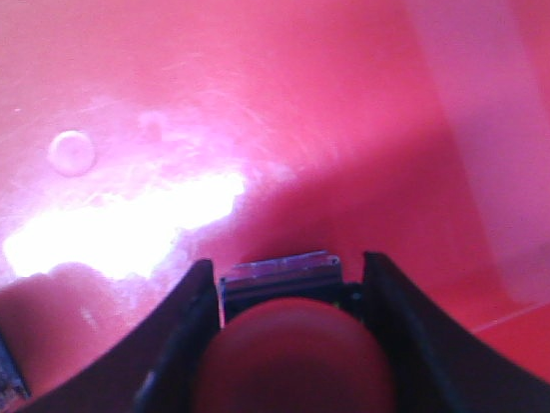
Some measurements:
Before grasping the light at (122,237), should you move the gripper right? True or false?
False
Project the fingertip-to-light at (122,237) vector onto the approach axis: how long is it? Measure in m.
0.052 m
